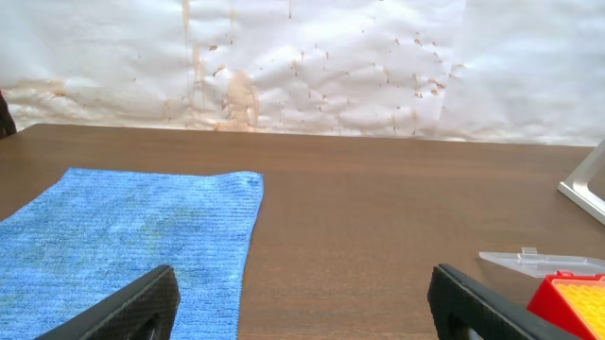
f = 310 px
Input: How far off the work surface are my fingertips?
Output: 6.7 in
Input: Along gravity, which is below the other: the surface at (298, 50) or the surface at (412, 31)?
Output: The surface at (298, 50)
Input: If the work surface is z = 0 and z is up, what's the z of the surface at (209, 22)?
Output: 7.8 in
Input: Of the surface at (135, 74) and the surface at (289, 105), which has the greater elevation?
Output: The surface at (135, 74)
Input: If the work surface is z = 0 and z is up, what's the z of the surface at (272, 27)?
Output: 7.7 in
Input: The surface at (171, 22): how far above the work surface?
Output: 7.7 in
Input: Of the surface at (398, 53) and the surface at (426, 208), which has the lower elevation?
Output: The surface at (426, 208)
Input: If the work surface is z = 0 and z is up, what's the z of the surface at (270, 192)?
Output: 0.0 in
